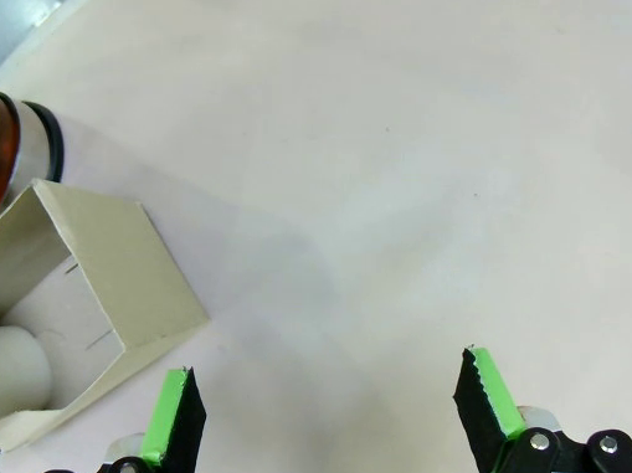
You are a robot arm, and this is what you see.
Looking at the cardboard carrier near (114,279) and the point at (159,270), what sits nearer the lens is the cardboard carrier near (114,279).
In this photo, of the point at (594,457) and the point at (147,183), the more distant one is the point at (147,183).
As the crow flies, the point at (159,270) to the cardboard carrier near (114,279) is 49 mm.
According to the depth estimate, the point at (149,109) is 261 mm from the camera.
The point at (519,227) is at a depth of 228 mm.
